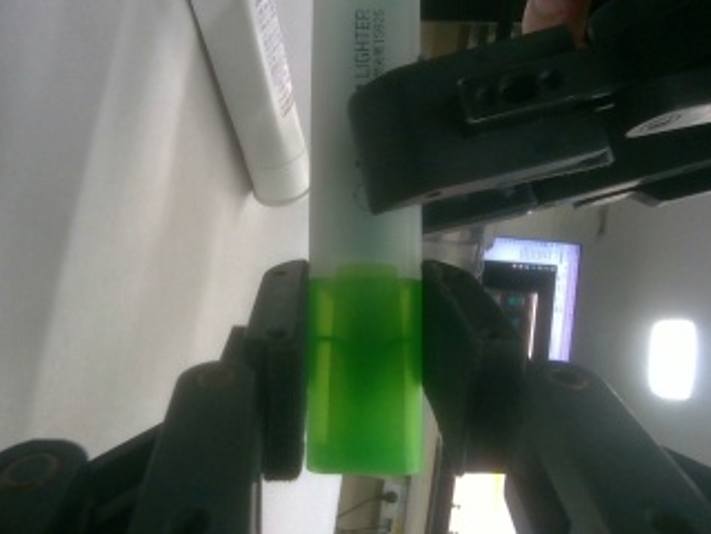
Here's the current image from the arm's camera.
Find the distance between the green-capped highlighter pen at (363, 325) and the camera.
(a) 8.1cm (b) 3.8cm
a
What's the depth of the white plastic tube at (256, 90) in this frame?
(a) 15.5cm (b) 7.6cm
a
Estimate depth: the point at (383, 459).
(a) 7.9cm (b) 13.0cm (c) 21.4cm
a
